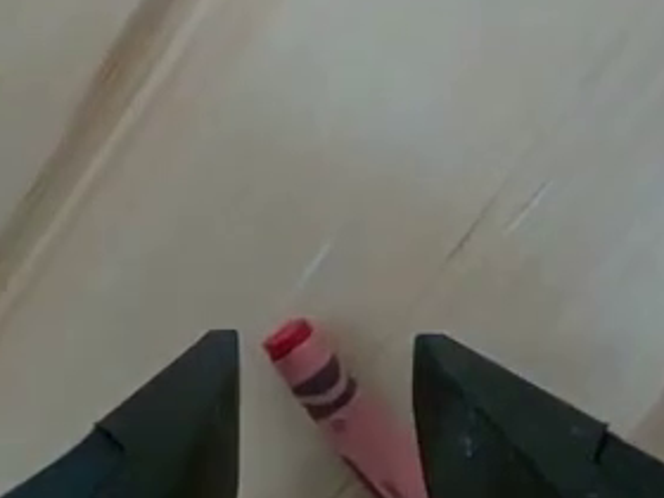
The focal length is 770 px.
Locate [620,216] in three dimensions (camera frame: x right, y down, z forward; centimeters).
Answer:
(4.5, -0.5, 12.7)

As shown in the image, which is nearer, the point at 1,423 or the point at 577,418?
the point at 577,418

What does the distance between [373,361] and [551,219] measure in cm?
3.6

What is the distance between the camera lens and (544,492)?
0.070 m

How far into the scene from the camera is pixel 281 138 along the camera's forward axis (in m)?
0.118

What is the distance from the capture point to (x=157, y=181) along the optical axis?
0.116 meters

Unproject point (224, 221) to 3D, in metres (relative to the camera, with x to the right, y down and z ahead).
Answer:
(-0.017, -0.004, 0.118)

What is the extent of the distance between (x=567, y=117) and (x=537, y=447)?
0.066 metres

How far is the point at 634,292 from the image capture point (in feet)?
0.419

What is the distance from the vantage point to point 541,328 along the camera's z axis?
0.126 m

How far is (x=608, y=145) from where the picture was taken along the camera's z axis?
126 mm

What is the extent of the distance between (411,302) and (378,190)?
0.018 metres

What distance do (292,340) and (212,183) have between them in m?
0.027

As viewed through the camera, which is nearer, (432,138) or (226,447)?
(226,447)

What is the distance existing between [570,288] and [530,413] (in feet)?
0.158

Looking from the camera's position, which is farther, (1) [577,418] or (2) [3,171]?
(2) [3,171]

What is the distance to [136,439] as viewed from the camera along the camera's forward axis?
0.071 m

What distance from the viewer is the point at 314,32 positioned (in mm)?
118

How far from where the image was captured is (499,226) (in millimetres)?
124

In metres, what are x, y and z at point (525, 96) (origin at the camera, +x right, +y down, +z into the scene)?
(0.030, -0.024, 0.123)
